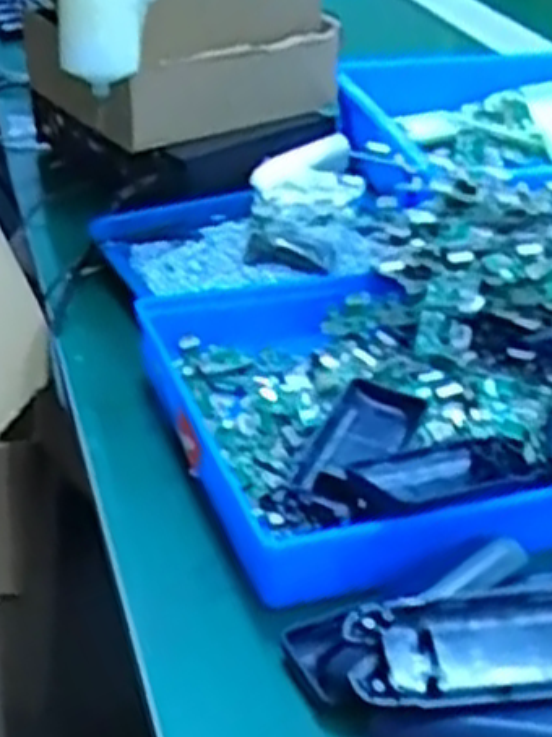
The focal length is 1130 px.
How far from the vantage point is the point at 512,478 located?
21.45 inches

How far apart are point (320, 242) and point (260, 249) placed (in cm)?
4.4

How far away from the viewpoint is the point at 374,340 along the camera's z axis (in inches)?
28.23

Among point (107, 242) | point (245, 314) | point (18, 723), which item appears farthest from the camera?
point (18, 723)

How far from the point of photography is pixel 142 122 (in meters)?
0.88

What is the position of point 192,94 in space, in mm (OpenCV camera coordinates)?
(-66, -216, 889)

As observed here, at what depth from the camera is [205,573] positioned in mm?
552

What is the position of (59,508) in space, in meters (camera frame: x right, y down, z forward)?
(-0.251, 0.163, 1.297)

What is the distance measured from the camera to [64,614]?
130.4cm

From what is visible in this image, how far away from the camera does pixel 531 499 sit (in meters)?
0.54

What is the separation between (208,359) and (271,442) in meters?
0.09

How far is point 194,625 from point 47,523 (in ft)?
2.66

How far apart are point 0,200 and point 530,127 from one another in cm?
84.5

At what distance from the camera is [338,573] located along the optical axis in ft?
1.73

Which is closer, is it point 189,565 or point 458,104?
point 189,565

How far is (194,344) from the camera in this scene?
0.70 meters

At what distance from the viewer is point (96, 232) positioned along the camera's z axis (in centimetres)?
83.3

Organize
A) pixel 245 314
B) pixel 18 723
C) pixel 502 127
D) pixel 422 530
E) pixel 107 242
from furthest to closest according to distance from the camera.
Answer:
pixel 18 723 > pixel 502 127 > pixel 107 242 > pixel 245 314 > pixel 422 530

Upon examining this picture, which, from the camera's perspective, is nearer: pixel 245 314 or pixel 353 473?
pixel 353 473

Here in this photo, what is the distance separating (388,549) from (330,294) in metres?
0.23

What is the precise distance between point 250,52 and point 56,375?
0.32 m

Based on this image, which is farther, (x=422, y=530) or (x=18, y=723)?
(x=18, y=723)

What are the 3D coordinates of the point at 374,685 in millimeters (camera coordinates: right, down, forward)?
(38, 123, 445)
